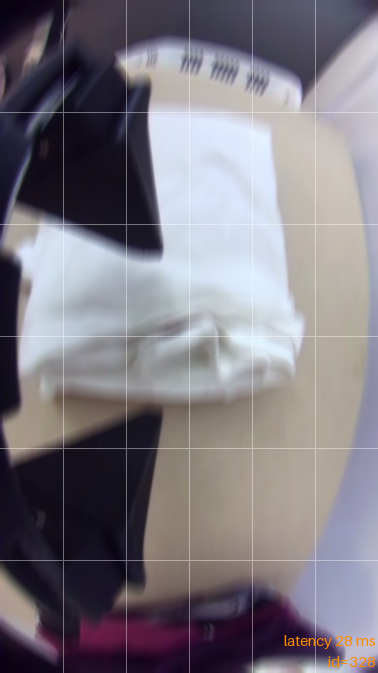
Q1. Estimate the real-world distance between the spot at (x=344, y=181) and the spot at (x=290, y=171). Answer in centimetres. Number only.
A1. 13.9

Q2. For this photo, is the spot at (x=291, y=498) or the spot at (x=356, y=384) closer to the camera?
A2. spot at (x=291, y=498)

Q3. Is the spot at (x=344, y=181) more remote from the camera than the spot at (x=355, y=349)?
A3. Yep

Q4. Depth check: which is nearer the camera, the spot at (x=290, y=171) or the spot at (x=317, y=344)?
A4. spot at (x=317, y=344)

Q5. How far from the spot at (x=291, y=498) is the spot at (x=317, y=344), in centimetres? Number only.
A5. 16.9

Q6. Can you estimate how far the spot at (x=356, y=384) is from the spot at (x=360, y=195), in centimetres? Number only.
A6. 41.5

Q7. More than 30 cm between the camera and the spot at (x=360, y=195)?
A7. Yep

